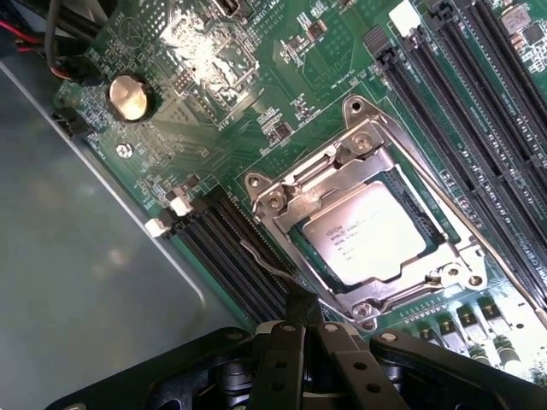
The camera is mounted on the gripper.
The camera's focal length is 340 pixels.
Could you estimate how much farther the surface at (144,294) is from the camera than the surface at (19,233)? 30mm.
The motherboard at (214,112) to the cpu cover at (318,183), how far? 56mm.
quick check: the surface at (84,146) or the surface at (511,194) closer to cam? The surface at (511,194).
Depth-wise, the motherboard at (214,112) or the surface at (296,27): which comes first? The surface at (296,27).
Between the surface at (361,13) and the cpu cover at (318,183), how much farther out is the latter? 22mm.
